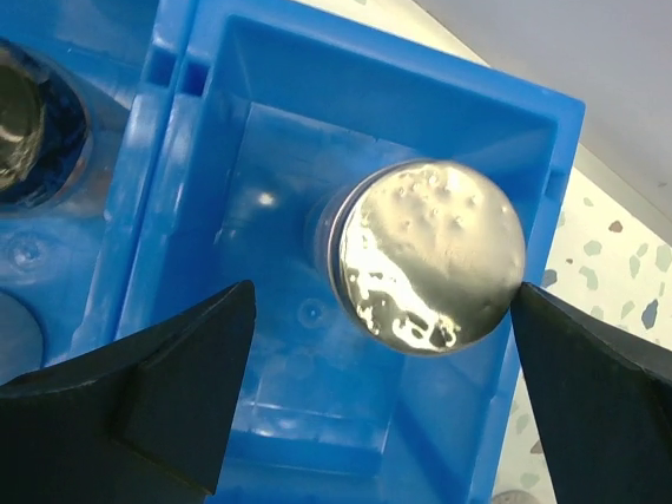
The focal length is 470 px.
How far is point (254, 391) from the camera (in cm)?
26.9
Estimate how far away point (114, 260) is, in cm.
15.0
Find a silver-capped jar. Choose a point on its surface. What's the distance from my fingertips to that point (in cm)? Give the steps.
Where the fingertips would meet: at (382, 293), depth ~ 14.9 cm
Silver-capped jar: at (420, 248), depth ~ 13.1 cm
Ahead = object depth - fingertip depth = 13.1 - 14.9 = -1.8 cm
Right of the fingertips ~ 1.1 cm
Down from the fingertips ~ -1.5 cm
Distance = sqrt(ahead**2 + right**2 + down**2) = sqrt((-1.8)**2 + 1.1**2 + (-1.5)**2) = 2.6 cm
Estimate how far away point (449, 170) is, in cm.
13.4
